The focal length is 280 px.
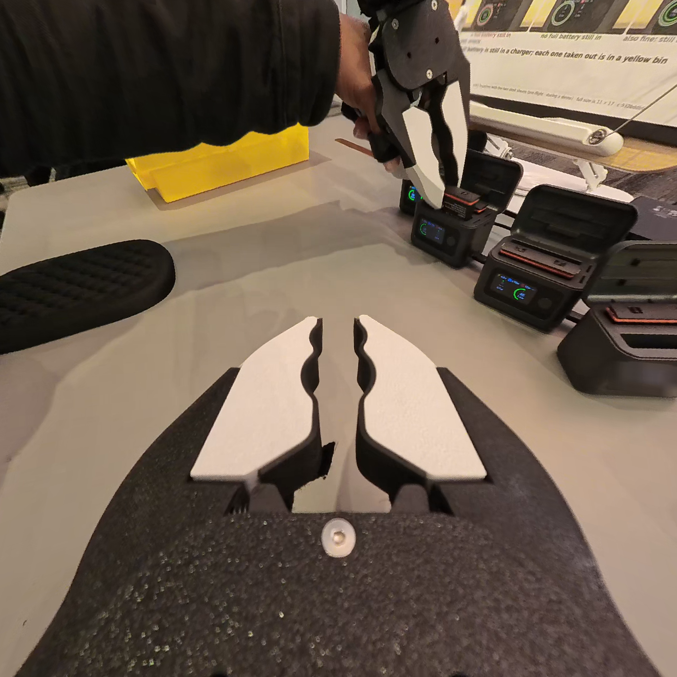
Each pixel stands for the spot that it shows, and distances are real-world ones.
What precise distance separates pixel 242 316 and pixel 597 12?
0.42 metres

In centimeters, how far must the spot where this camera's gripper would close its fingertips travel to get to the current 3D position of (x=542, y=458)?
16.0

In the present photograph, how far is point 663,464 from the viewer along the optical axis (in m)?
0.18

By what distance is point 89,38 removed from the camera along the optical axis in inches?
7.33

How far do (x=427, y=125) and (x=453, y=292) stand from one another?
150 mm

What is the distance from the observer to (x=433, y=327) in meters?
0.26

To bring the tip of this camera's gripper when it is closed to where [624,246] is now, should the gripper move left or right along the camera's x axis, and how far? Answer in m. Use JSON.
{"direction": "right", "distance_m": 0.178}

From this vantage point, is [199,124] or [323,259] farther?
[323,259]

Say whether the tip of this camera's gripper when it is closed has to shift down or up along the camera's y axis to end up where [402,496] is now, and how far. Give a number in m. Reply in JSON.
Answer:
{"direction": "down", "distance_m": 0.041}

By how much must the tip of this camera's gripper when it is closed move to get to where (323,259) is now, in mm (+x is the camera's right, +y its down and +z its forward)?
(-18, -84, 188)

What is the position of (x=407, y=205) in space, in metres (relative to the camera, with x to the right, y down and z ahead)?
(0.092, -0.178, 0.382)

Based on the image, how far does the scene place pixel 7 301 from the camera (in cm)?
27.5

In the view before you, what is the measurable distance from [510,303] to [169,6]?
336mm

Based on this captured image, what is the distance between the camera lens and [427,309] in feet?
0.89

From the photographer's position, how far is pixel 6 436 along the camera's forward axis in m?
0.21

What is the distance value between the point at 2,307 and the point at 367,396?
1.244 ft

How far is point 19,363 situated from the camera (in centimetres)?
24.9

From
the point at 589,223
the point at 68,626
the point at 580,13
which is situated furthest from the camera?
the point at 580,13

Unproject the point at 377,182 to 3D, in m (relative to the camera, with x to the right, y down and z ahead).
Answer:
(0.063, -0.255, 0.464)

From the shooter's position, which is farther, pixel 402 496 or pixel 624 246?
pixel 624 246

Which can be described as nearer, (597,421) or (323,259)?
(597,421)

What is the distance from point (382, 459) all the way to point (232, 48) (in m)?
0.30

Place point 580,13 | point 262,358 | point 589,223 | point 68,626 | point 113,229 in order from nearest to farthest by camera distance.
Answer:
1. point 68,626
2. point 262,358
3. point 589,223
4. point 580,13
5. point 113,229

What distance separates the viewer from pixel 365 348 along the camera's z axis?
0.339 feet

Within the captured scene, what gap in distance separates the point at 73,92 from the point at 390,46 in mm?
228

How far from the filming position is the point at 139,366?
24.2 cm

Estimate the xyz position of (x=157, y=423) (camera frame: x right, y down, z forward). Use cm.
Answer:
(-13.3, 6.2, 20.8)
